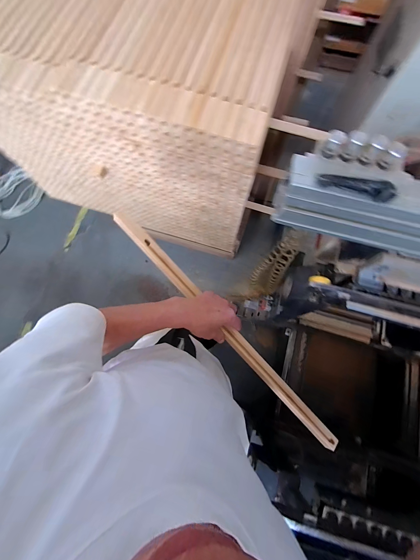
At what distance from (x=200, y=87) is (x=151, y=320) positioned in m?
0.442

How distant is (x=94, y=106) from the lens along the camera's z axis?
1.489 feet

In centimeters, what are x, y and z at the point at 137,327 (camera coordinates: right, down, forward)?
(-11.9, 7.8, 39.3)

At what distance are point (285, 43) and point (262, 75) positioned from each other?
0.327ft

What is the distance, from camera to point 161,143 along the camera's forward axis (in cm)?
49.2

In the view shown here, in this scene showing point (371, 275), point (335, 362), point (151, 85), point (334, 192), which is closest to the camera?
point (334, 192)

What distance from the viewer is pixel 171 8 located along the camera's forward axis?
0.522m

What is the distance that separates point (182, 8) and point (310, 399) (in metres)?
1.505

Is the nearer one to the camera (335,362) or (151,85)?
(151,85)

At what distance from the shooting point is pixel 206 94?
0.448 meters

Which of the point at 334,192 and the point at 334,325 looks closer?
the point at 334,192

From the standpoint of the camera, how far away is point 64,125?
1.812 ft

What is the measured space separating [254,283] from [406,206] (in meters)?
1.187

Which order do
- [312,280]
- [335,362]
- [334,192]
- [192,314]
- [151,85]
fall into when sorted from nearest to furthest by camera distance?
[334,192] < [192,314] < [151,85] < [312,280] < [335,362]

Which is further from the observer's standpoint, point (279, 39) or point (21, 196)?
point (21, 196)

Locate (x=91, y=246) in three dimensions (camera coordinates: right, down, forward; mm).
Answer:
(-843, -239, 1707)

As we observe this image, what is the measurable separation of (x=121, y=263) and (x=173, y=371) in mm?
1419

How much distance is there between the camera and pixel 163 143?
1.613 feet

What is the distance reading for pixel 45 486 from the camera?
5.94 inches

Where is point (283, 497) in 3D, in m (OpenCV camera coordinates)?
(0.161, 0.478, 0.527)

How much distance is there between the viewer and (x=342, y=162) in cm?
32.9

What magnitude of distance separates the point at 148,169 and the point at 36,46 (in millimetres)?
342

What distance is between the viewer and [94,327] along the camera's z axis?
305 millimetres
